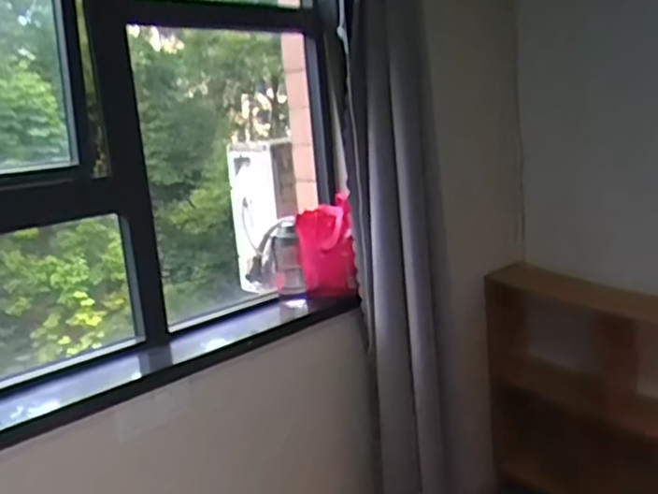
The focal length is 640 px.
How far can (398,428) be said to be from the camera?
5.827 ft

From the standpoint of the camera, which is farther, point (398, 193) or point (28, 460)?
point (398, 193)

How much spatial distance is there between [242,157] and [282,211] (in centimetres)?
27.9

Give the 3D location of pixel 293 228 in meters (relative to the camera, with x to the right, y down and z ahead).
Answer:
(-0.090, -0.047, 1.642)

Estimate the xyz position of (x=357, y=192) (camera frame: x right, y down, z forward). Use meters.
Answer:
(0.073, -0.140, 1.638)

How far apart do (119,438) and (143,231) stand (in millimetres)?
438

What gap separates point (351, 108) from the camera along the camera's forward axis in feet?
5.340

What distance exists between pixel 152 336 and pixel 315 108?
0.803m

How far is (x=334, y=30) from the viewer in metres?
1.639

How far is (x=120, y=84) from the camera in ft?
4.435

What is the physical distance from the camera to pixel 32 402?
1271mm

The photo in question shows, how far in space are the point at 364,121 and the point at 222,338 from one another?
0.649 m

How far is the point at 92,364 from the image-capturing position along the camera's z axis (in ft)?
4.450

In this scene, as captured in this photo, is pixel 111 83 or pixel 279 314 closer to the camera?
pixel 111 83

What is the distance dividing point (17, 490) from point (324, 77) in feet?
4.175

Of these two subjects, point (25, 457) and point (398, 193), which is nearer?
point (25, 457)

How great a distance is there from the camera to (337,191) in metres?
1.746

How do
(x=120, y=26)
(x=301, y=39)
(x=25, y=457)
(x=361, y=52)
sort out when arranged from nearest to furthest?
1. (x=25, y=457)
2. (x=120, y=26)
3. (x=361, y=52)
4. (x=301, y=39)

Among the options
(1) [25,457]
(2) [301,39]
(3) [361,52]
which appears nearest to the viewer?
(1) [25,457]

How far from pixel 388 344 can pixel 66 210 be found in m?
0.880

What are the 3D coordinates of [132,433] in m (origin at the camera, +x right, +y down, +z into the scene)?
(-0.388, 0.367, 1.263)

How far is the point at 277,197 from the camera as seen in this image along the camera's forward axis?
2.127 meters

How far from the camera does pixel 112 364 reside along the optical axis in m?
1.385
